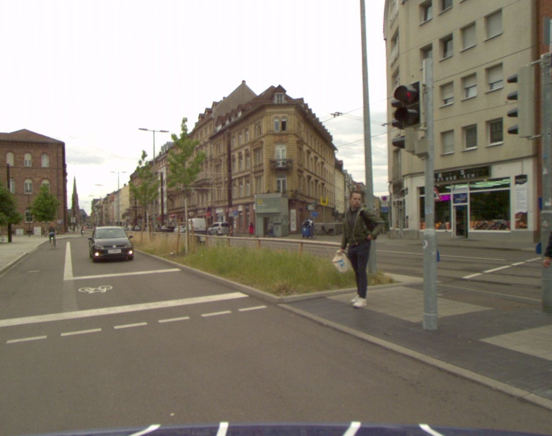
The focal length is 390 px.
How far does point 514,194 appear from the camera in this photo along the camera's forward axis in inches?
884

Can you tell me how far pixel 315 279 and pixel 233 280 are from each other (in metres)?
2.21

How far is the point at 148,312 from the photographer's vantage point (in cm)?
694

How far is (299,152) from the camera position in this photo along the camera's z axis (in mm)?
50158

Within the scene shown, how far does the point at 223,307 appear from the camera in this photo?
7.30 metres

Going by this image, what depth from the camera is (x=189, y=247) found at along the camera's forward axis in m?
17.0

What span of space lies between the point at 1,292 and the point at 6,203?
2912cm

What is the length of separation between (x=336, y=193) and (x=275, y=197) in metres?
42.7

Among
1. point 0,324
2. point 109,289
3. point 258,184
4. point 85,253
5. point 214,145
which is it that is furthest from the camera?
point 214,145

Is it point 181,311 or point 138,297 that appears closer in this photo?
point 181,311

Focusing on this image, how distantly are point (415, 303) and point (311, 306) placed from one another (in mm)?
1937

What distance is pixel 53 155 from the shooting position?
2579 inches

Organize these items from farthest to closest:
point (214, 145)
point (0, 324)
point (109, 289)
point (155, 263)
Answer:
point (214, 145) → point (155, 263) → point (109, 289) → point (0, 324)

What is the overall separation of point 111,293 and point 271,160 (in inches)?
1493

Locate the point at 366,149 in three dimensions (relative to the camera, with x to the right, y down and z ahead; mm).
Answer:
(1821, -1426, 8572)

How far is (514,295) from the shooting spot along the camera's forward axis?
8.68 meters

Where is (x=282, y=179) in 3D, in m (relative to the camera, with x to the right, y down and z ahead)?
(0.40, -4.61, 47.07)

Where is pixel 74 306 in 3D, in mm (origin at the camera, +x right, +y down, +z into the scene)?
(-4248, 1838, 7590)

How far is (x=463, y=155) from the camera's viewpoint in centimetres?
2501

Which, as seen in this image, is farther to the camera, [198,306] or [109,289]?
[109,289]

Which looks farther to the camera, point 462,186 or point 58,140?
point 58,140

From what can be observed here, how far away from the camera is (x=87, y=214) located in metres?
73.2

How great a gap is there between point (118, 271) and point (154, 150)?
702 inches
